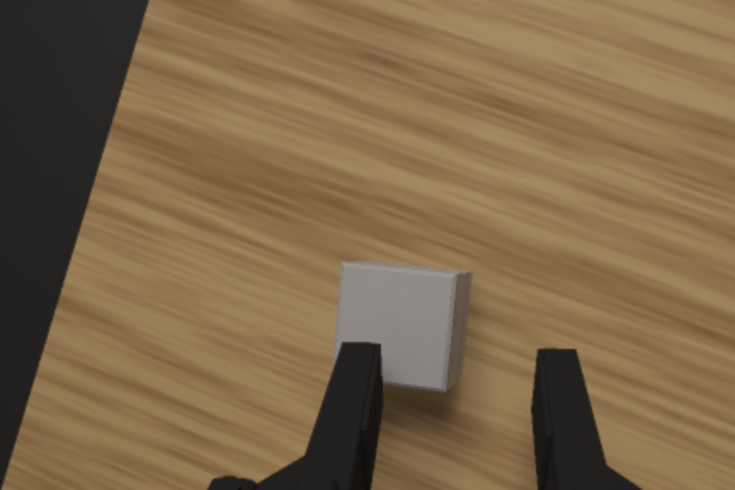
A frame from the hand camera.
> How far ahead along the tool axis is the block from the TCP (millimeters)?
12 mm
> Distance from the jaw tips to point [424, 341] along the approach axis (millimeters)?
9 mm
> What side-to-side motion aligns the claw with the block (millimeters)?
12 mm to the left
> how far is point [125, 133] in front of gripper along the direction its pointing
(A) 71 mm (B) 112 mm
A
